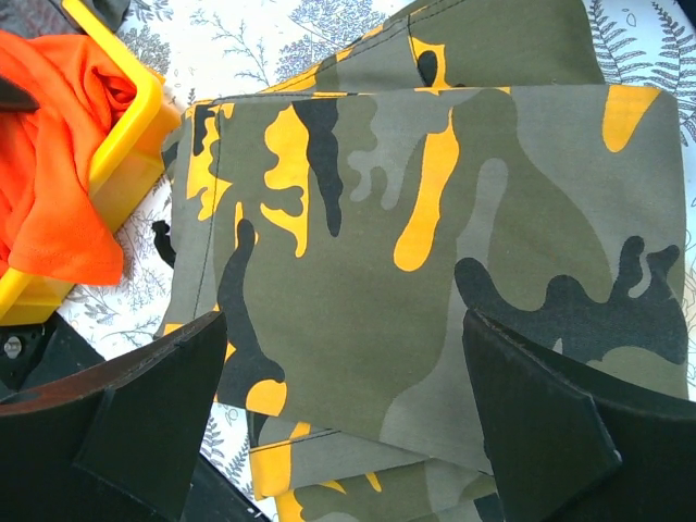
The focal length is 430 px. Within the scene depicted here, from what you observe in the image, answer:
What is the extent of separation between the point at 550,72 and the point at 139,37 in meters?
0.345

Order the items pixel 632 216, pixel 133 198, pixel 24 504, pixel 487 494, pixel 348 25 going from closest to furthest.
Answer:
pixel 24 504, pixel 632 216, pixel 487 494, pixel 348 25, pixel 133 198

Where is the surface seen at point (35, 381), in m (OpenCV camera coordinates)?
(-0.274, 0.101, 0.369)

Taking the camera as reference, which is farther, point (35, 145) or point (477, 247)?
point (35, 145)

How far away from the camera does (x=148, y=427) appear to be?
0.299 ft

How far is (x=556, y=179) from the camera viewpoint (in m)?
0.205

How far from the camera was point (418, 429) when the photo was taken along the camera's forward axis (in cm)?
21.0

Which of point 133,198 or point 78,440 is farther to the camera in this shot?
point 133,198

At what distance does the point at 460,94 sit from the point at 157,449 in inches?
8.34

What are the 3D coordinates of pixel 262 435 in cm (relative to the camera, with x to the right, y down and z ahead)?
(-4.8, 9.6, 24.0)

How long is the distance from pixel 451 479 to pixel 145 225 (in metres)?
0.287

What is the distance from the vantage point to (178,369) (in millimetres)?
107

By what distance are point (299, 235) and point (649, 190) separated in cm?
17.7

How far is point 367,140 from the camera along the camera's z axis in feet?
0.777

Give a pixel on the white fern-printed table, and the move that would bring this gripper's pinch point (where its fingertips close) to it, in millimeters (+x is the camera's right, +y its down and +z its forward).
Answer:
(294, 33), offset (-39, -192, 166)

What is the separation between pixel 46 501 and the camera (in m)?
0.064

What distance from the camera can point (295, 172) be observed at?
25.3cm

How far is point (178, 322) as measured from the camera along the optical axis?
10.42 inches

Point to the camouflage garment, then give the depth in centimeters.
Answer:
(435, 218), 21.9 centimeters
